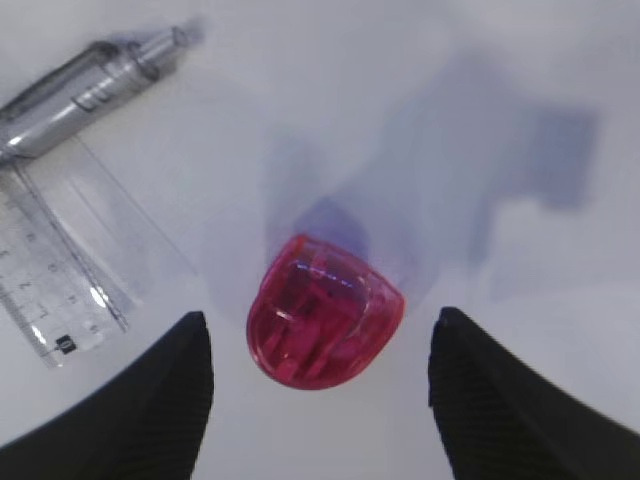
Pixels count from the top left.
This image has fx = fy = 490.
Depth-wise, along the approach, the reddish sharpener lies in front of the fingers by 1cm.
